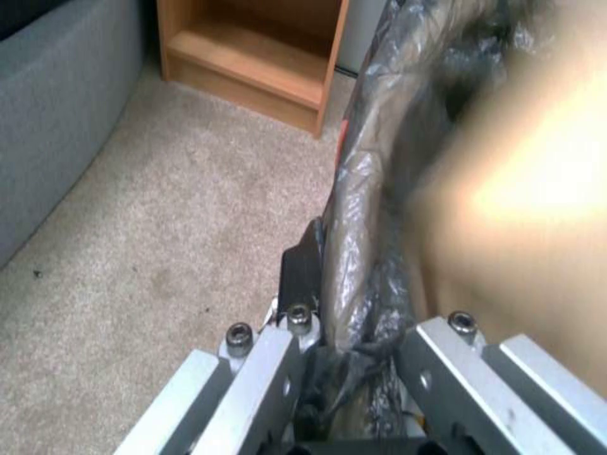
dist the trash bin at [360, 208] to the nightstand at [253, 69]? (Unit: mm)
approx 676 mm
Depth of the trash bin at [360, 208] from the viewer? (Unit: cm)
Close to 11.3 cm.
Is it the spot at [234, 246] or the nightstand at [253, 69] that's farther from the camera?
The nightstand at [253, 69] is the farther one.
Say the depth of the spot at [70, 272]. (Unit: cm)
Estimated at 43.9 cm.
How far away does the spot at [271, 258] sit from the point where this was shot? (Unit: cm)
Depth: 52.6 cm.
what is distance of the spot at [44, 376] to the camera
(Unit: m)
Close to 0.369 m.
